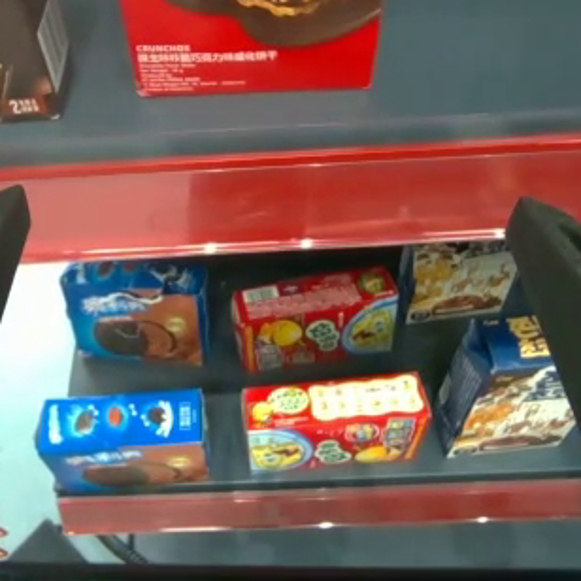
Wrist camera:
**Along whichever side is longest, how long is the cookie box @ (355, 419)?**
5.0in

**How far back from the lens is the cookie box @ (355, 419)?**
16.8in

